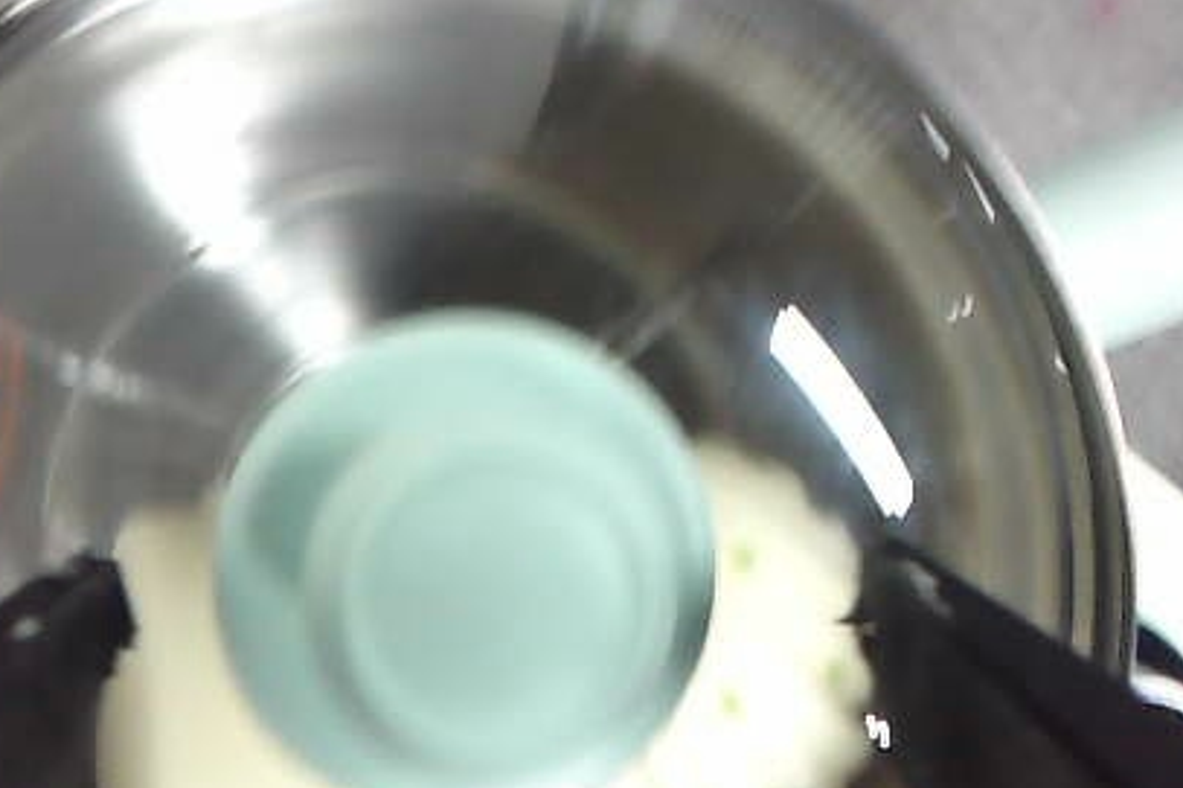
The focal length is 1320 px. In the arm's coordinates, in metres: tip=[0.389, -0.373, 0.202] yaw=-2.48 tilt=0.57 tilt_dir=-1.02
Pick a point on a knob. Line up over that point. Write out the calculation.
Knob: pixel (469, 565)
Spot straight below the gripper: (500, 589)
Offset right in the image: about -0.004 m
Offset up in the image: about 0.003 m
Image right, in the arm's axes = (cos(yaw), sin(yaw)) = (cos(-2.48), sin(-2.48)) = (-0.789, -0.614)
Image up, in the arm's axes = (-sin(yaw), cos(yaw)) = (0.614, -0.789)
Move = offset right * image right + offset up * image up = -0.004 * (-0.789, -0.614) + 0.003 * (0.614, -0.789) = (0.005, 0.000) m
Target = tip + move = (0.389, -0.373) + (0.005, 0.000) = (0.394, -0.373) m
Length of the move = sqrt(0.005^2 + 0.000^2) = 0.005 m
Lined up before moving (within 0.02 m)? 0.005 < 0.02, so yes
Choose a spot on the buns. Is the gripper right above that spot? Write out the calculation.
Buns: pixel (774, 652)
Spot straight below the gripper: (500, 589)
Offset right in the image: about 0.039 m
Offset up in the image: about -0.010 m
Image right, in the arm's axes = (cos(yaw), sin(yaw)) = (cos(-2.48), sin(-2.48)) = (-0.789, -0.614)
Image up, in the arm's axes = (-sin(yaw), cos(yaw)) = (0.614, -0.789)
Move = offset right * image right + offset up * image up = 0.039 * (-0.789, -0.614) + (-0.010) * (0.614, -0.789) = (-0.037, -0.016) m
Target = tip + move = (0.389, -0.373) + (-0.037, -0.016) = (0.352, -0.389) m
Length of the move = sqrt((-0.037)^2 + (-0.016)^2) = 0.040 m
Lined up (within 0.02 m)? 0.040 >= 0.02, so no
